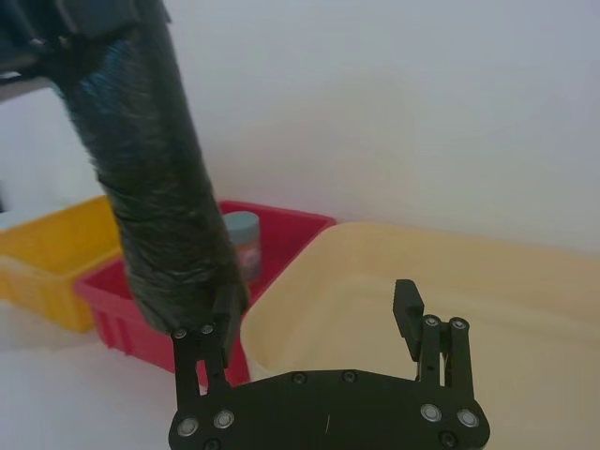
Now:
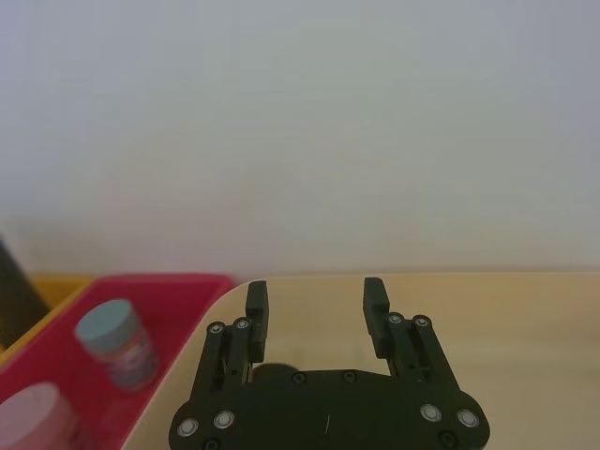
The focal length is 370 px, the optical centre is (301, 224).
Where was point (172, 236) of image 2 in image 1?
[293, 177]
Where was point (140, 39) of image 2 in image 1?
[333, 15]
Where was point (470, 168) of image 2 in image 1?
[565, 160]
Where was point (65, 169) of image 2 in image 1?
[226, 105]
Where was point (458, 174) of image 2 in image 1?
[554, 164]
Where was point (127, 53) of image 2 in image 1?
[318, 24]
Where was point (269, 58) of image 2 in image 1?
[429, 46]
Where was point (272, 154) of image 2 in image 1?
[405, 121]
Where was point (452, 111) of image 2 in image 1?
[562, 111]
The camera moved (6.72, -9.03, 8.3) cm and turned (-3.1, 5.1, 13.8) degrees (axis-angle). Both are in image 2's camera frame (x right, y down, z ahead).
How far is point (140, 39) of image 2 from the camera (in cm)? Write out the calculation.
Same point in image 1: (333, 15)
Lens distortion: small
With the camera's turn undone = (333, 15) rotated by (3.1, -5.1, -13.8) degrees = (246, -10)
Disparity in x = 246 - 140 = 106 px
Pixels from centre = 246 - 301 = -55 px
Depth = (focal length · move right - pixels from centre · move ahead) / disparity = (370 · 6.72 - (-55) · 8.3) / 106 = (2486.4 - (-456.5)) / 106 = 2942.9 / 106 = 27.8 cm
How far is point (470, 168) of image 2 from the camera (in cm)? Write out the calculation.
Same point in image 1: (565, 160)
Lens distortion: small
With the camera's turn undone = (565, 160) rotated by (3.1, -5.1, -13.8) degrees = (498, 88)
Disparity in y = 88 - 168 = -80 px
Pixels from centre = 88 - 224 = -136 px
Depth = (focal length · move down - pixels from centre · move ahead) / disparity = (370 · (-9.03) - (-136) · 8.3) / (-80) = (-3341.1 - (-1128.8)) / (-80) = -2212.3 / (-80) = 27.7 cm
